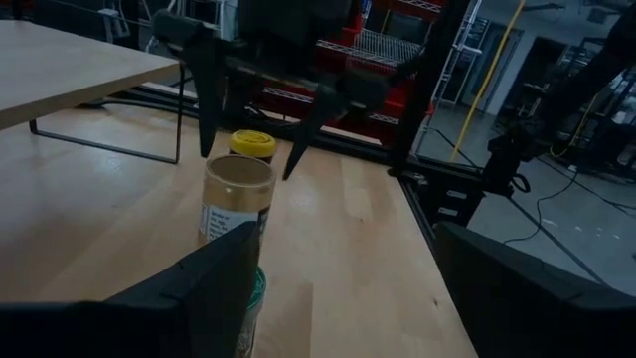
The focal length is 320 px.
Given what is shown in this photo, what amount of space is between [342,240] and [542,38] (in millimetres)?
5051

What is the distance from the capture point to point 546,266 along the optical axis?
7.4 centimetres

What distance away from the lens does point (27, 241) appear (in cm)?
28.8

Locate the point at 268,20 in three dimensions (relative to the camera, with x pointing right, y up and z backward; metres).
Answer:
(-0.034, 0.106, -0.210)

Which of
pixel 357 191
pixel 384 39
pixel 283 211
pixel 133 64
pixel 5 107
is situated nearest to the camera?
pixel 5 107

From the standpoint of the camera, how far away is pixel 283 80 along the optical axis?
0.27m

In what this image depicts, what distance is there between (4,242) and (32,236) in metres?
0.02

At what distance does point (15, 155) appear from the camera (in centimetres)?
39.5

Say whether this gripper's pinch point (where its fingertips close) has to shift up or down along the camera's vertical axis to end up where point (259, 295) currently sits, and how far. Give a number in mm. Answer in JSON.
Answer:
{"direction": "down", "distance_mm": 40}

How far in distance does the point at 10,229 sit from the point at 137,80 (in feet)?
0.59

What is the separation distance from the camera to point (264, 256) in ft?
1.17

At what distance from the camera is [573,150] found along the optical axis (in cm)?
385.9

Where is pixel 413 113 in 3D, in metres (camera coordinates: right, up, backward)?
(0.189, 0.139, -0.653)

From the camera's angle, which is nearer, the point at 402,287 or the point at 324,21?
the point at 324,21

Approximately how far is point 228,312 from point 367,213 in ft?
1.43

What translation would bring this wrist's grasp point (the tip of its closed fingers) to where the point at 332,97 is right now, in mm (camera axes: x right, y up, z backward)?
(-1, 86, -148)

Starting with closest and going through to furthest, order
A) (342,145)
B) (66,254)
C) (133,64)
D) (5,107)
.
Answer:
(5,107) < (66,254) < (133,64) < (342,145)

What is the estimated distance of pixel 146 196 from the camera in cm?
39.2

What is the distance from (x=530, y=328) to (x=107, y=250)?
0.34 meters

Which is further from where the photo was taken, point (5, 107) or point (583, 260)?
point (583, 260)

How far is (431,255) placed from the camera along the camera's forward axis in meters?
0.45

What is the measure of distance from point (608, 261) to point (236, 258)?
9.662 ft

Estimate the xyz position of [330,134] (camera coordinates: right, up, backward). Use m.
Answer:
(0.023, 0.110, -0.745)

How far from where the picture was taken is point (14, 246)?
280 millimetres

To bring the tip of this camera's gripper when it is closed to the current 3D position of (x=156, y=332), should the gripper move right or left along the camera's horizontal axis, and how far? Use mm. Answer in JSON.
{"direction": "left", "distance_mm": 36}

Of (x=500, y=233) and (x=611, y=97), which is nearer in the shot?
(x=500, y=233)

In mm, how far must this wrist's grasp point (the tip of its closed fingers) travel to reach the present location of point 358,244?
320
